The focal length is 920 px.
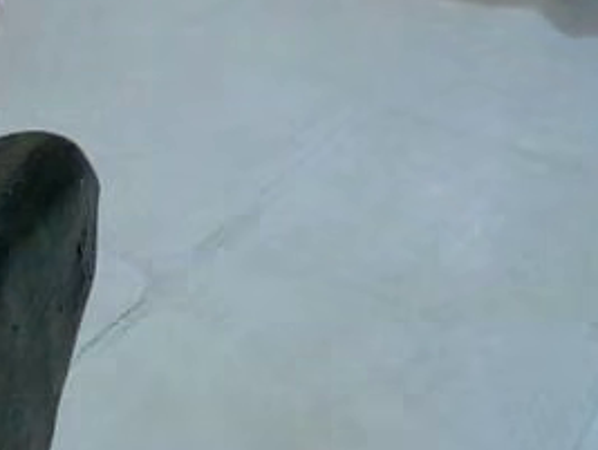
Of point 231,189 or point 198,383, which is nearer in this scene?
point 198,383

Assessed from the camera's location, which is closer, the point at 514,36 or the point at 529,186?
the point at 529,186

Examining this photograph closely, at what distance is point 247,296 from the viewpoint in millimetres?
235

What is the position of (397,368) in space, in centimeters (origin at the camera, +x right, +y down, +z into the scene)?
(2.3, 3.2, 21.0)

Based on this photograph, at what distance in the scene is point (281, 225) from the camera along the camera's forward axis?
10.19 inches

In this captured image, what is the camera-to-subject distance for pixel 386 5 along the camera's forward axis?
379mm

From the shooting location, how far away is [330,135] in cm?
29.5

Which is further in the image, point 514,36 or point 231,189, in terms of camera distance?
point 514,36

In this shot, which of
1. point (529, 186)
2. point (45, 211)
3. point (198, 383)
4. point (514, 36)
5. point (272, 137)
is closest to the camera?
point (45, 211)

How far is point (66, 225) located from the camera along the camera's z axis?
0.092 metres

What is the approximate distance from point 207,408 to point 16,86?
0.641ft

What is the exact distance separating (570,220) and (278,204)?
8.2 centimetres

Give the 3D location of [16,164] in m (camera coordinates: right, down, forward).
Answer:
(-0.028, -0.006, 0.089)

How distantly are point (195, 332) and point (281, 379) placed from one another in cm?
2.8

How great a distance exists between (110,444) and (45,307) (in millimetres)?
121

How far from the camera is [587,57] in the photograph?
0.322 meters

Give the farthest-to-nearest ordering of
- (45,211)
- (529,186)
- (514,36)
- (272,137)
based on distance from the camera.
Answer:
(514,36) > (272,137) > (529,186) > (45,211)

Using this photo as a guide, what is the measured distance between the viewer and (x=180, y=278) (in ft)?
0.799

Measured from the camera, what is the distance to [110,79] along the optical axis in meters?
0.346

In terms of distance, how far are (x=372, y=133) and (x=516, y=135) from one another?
0.046m

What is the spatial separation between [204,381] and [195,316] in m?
0.023

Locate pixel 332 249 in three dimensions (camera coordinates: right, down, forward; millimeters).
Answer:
(9, 6, 247)

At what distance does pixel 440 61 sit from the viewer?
33.1 centimetres
